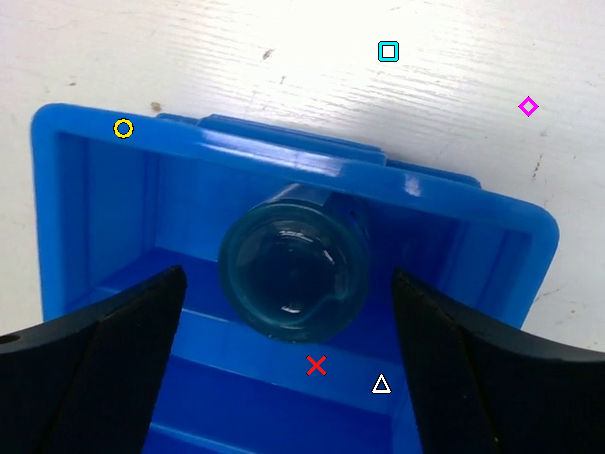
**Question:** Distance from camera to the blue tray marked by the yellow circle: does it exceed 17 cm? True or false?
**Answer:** false

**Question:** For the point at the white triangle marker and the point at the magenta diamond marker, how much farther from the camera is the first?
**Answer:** 6.2 cm

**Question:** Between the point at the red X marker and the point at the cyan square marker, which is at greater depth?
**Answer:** the point at the red X marker

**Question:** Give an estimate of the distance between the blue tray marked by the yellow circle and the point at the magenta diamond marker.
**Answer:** 18.8 cm

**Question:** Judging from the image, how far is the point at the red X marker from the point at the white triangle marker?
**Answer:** 4.5 cm

